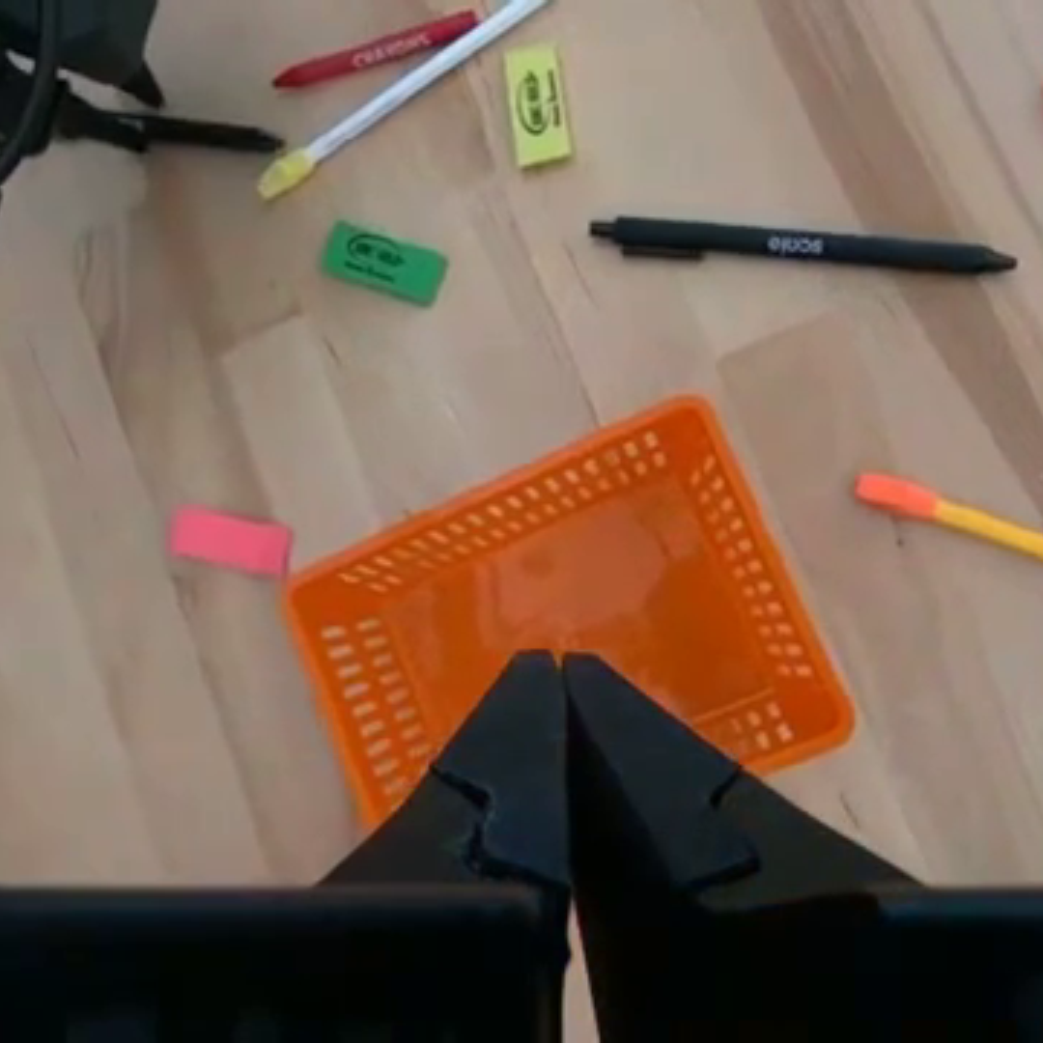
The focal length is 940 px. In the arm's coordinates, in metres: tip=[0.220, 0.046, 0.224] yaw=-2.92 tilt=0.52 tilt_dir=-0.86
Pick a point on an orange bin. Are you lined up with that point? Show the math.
Orange bin: pixel (569, 627)
Where the gripper would land: (673, 639)
Error right in the picture: about -0.037 m
Error up in the picture: about 0.004 m
Picture right, in the arm's axes = (cos(yaw), sin(yaw)) = (cos(-2.92), sin(-2.92)) = (-0.976, -0.220)
Picture up, in the arm's axes = (-sin(yaw), cos(yaw)) = (0.220, -0.976)
Move = error right * picture right + error up * picture up = -0.037 * (-0.976, -0.220) + 0.004 * (0.220, -0.976) = (0.037, 0.004) m
Target = tip + move = (0.220, 0.046) + (0.037, 0.004) = (0.257, 0.050) m
Distance to move = sqrt(0.037^2 + 0.004^2) = 0.037 m
Lined up (within 0.02 m)? 0.037 >= 0.02, so no
